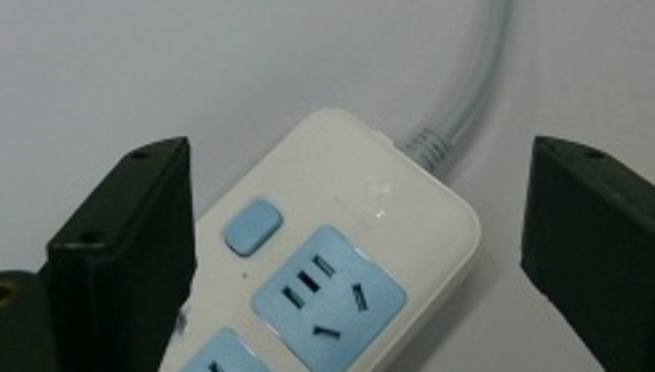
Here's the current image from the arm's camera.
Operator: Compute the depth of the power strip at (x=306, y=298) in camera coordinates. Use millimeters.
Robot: About 175 millimeters.
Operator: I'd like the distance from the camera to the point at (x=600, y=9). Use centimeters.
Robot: Roughly 23.9 centimeters.
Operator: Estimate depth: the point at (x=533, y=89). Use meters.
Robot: Looks like 0.228 meters.
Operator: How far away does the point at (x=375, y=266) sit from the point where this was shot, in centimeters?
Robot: 17.7 centimeters from the camera.
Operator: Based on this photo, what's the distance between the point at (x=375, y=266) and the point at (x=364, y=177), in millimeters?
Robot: They're about 30 millimeters apart.
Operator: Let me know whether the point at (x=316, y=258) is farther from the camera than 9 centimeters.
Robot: Yes
